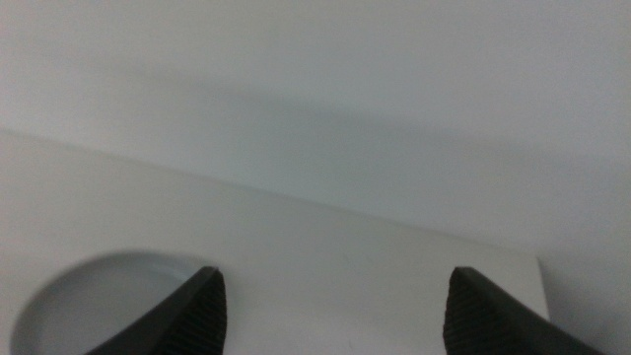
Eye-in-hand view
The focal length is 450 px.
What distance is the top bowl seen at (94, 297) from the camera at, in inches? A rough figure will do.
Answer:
That's 19 inches.
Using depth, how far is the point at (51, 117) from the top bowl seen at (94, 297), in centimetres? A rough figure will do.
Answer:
Roughly 37 centimetres.
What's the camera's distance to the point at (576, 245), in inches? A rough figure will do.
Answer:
Estimated at 24 inches.
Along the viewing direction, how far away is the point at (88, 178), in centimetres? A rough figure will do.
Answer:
That's 63 centimetres.
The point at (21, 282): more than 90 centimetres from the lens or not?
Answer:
No
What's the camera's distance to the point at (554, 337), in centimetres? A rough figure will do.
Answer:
The depth is 8 centimetres.
